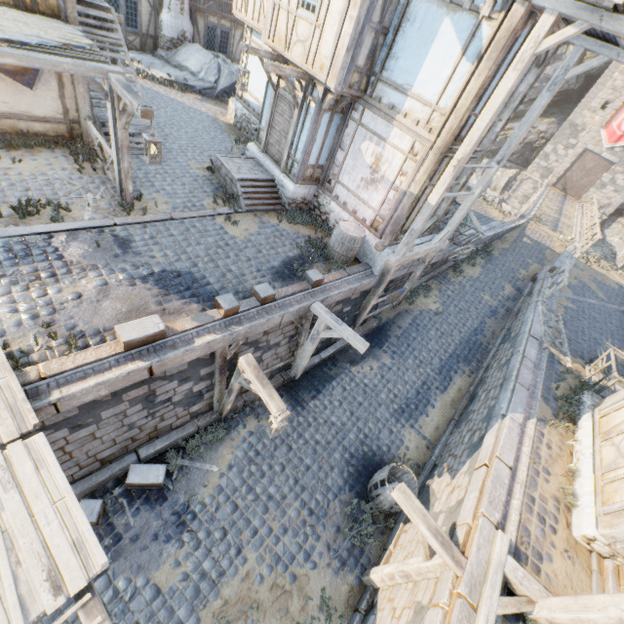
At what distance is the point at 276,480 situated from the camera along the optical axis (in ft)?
26.9

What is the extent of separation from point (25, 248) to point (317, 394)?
27.3 feet

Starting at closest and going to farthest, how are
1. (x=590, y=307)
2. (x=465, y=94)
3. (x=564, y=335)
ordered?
1. (x=465, y=94)
2. (x=564, y=335)
3. (x=590, y=307)

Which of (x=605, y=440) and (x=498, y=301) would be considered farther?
(x=498, y=301)

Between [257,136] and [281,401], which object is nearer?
[281,401]

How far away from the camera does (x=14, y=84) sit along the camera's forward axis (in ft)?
26.9

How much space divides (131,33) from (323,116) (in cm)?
1598

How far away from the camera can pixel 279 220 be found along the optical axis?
1052 centimetres

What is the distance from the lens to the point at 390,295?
1191 cm

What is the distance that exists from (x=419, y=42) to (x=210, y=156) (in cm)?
757

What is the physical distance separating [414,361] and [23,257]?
11855mm

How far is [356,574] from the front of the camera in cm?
736

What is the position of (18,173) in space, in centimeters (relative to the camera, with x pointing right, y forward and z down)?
(-765, 812, -361)

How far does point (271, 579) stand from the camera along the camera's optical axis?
22.3 ft

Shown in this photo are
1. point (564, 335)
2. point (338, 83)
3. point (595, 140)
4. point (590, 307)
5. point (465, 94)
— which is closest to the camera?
point (465, 94)

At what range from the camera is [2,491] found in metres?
3.79

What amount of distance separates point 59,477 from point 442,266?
51.5 ft

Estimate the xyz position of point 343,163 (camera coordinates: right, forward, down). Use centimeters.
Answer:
(103, 1016, -484)

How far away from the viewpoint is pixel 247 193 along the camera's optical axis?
34.3ft

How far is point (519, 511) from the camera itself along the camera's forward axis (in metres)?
6.07

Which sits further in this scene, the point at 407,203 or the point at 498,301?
the point at 498,301

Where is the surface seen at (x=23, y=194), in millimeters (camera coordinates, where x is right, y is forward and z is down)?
(-7077, 7664, -2886)

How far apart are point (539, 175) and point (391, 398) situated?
117ft
